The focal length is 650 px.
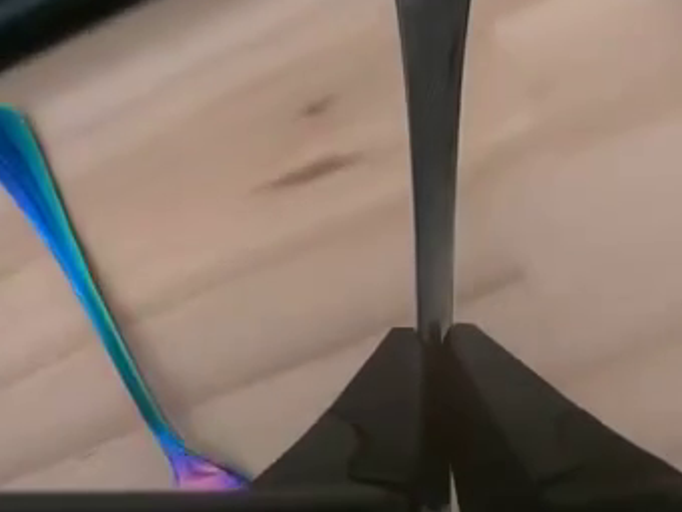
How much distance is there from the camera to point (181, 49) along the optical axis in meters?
0.216

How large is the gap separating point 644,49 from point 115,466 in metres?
0.188

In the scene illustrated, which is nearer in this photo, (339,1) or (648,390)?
(648,390)

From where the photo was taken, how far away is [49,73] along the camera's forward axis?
228mm

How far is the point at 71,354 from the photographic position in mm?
198

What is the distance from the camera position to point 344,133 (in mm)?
193

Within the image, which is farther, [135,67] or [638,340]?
[135,67]

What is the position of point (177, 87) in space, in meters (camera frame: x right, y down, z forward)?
(-0.053, -0.055, 0.213)

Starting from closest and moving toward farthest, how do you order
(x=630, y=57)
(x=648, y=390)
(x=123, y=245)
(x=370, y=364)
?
(x=370, y=364)
(x=648, y=390)
(x=630, y=57)
(x=123, y=245)

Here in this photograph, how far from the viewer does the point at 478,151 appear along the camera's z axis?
0.594 feet

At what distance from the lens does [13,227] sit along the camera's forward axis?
0.216m

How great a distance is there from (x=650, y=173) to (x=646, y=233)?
1.7cm

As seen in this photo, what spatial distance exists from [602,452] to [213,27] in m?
0.191

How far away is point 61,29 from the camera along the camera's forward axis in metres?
0.226

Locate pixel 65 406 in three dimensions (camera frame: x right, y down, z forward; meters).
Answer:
(-0.080, 0.044, 0.194)

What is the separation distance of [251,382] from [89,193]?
0.084 metres

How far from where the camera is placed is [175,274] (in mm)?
196
